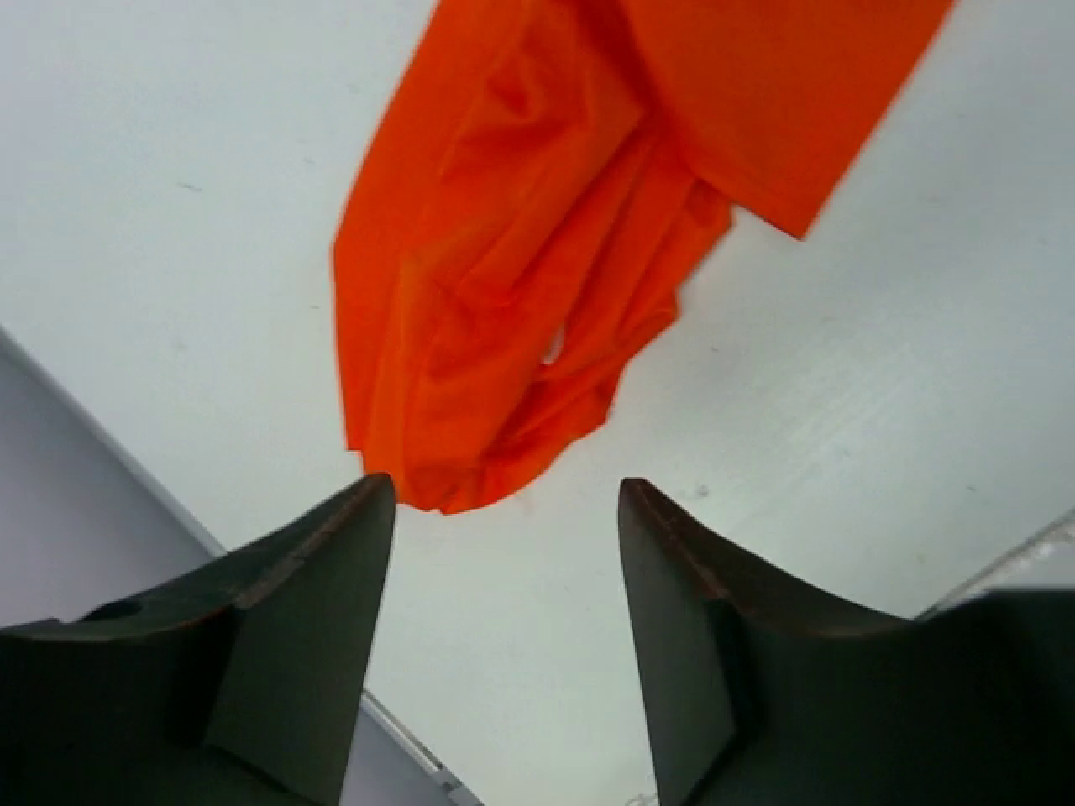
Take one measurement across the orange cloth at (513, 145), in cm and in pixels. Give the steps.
True size ≈ 19.7 cm
Edges: (405, 75), (696, 263)
Apparent size = √((696 - 405)² + (263 - 75)²) = 346 px
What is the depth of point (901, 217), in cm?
33.3
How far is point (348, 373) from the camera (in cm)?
42.3
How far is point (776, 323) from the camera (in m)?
0.36
